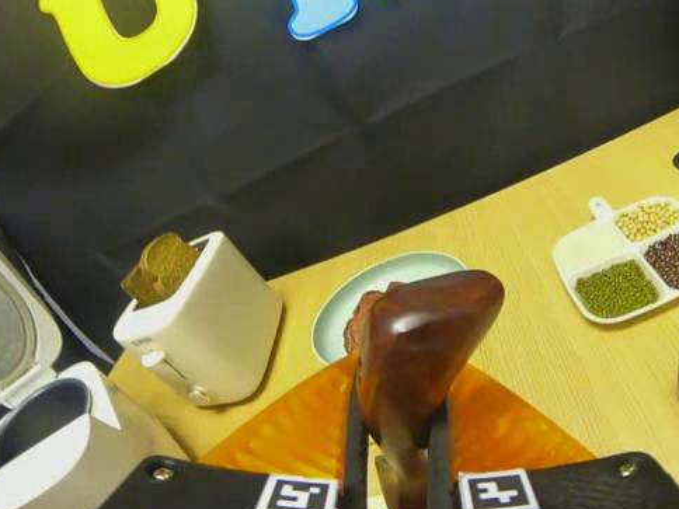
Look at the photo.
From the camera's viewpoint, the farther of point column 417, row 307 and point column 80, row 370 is point column 80, row 370.
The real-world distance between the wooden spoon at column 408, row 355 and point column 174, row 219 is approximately 77 cm.
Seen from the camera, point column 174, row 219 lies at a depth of 79 cm.
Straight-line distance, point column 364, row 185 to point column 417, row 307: 63 cm.
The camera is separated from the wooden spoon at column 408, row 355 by 9 cm.
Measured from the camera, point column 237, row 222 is 77 cm away.
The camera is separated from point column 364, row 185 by 71 cm.
